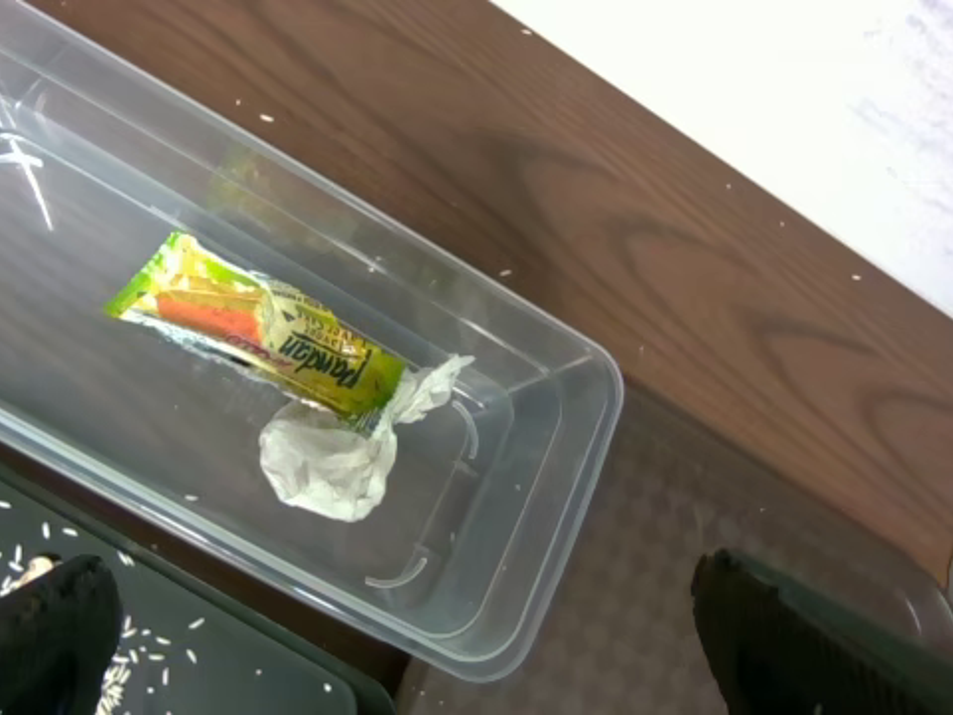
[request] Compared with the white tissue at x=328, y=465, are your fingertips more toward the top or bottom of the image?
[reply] The fingertips are nearer the bottom of the image than the white tissue at x=328, y=465.
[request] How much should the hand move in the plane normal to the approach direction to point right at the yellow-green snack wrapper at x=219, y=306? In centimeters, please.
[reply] It's 8.5 centimeters left and 3.8 centimeters down in the gripper's frame.
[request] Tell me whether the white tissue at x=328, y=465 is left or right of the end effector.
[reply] Hmm, left.
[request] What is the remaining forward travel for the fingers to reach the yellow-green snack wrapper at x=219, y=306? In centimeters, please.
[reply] Around 21.0 centimeters to go.
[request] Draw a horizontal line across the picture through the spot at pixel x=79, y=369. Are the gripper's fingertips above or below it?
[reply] In the picture, the gripper's fingertips are below the spot at pixel x=79, y=369.
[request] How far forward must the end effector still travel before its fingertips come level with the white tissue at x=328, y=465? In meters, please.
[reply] 0.165 meters more.
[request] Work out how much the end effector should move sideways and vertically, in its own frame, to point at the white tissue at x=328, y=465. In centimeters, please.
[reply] Aligning the claw with the white tissue at x=328, y=465 in the gripper's own frame takes 3.2 centimeters left and 9.6 centimeters down.
